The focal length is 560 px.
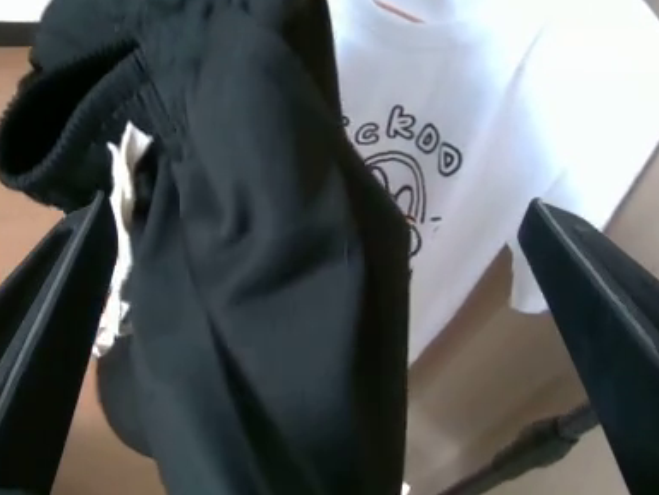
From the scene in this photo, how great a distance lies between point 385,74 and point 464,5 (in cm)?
11.2

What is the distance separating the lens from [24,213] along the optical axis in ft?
4.613

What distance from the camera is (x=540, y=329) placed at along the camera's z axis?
0.842m

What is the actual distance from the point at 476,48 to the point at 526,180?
159 mm

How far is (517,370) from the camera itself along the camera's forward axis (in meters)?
0.915

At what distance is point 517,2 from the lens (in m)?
0.587

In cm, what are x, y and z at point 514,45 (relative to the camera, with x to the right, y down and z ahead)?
(19.7, -21.7, 60.9)

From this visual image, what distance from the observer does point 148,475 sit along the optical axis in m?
1.119

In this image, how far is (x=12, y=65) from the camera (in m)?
1.765

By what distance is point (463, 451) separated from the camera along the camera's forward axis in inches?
43.95

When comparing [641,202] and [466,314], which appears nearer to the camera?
[641,202]

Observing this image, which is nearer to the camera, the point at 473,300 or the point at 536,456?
the point at 536,456

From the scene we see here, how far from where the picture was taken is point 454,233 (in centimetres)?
68.1

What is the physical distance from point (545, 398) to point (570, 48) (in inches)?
21.65

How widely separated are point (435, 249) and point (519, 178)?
12.6 cm

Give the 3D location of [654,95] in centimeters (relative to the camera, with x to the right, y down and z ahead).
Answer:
(32.6, -15.4, 58.3)

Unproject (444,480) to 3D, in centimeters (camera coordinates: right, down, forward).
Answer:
(22.3, 45.8, 110.9)

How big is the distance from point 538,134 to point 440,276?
8.42 inches

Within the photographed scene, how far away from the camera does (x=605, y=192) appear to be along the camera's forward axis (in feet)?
2.116

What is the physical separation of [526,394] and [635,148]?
1.537 feet

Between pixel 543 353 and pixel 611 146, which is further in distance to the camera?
pixel 543 353
